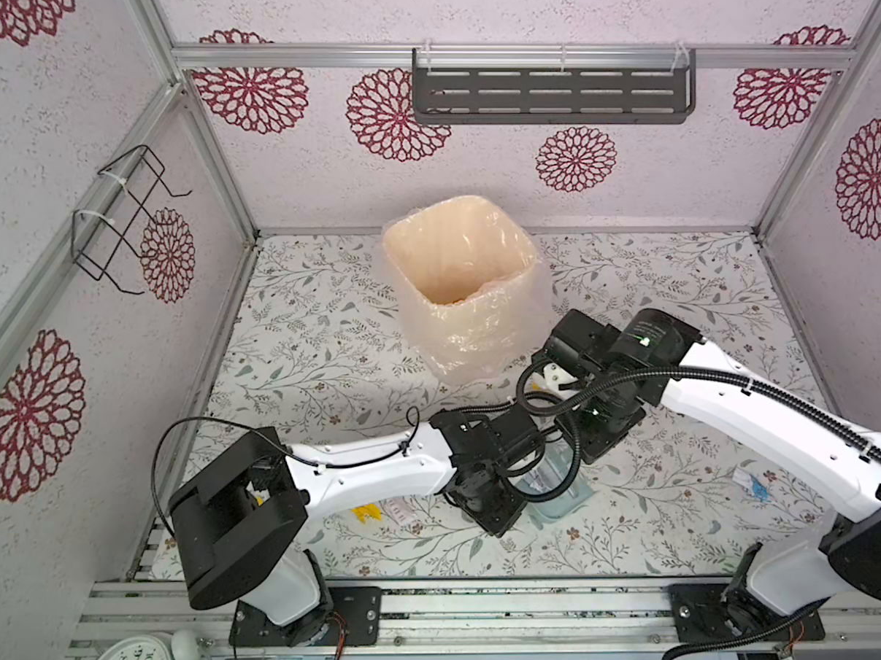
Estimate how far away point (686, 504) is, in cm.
86.1
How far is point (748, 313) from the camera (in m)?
1.101
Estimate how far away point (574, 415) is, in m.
0.654
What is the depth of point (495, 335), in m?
0.806
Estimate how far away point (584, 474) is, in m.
0.891
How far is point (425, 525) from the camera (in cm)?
84.0
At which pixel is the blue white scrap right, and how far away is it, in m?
(747, 480), 0.869 m
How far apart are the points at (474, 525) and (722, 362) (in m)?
0.516
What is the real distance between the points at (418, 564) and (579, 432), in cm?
36.1
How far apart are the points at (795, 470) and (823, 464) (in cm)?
3.1
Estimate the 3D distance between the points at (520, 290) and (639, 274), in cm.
45.6
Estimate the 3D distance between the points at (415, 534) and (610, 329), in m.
0.480
